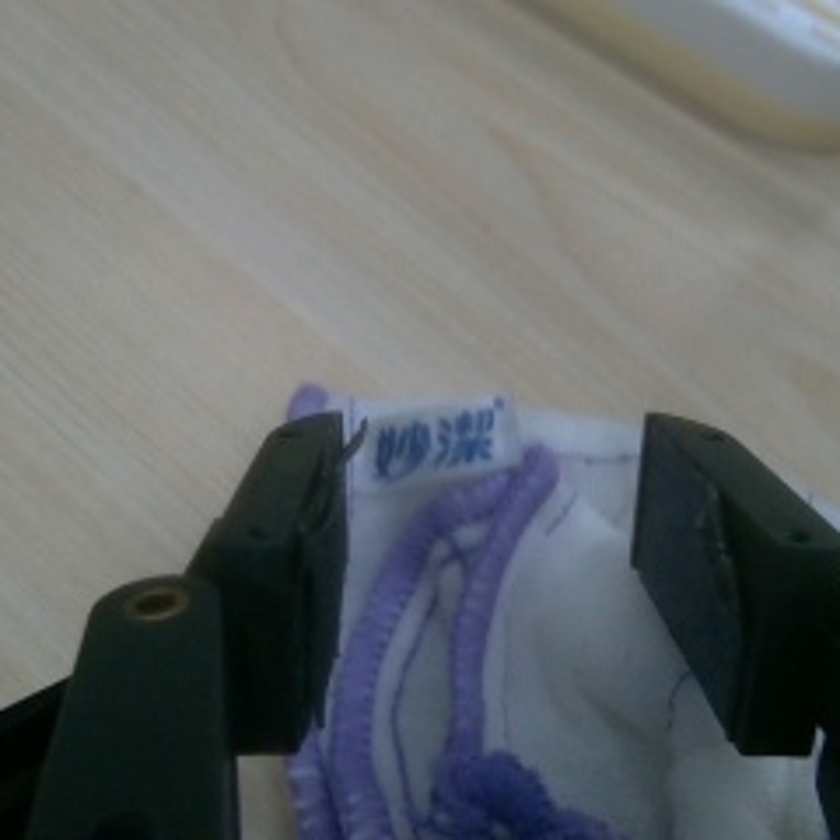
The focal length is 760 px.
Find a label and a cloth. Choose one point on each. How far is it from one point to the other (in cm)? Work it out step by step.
Label: at (442, 442), depth ≈ 13.3 cm
Cloth: at (523, 726), depth ≈ 11.0 cm
Gap across the image ≈ 4.2 cm
Depth gap = 13.3 - 11.0 = 2.3 cm
Distance = √(gap across the image² + depth gap²) = √(4.2² + 2.3²) = 4.8 cm
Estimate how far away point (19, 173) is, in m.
0.168
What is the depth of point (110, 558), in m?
0.136
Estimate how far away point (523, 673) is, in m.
0.115
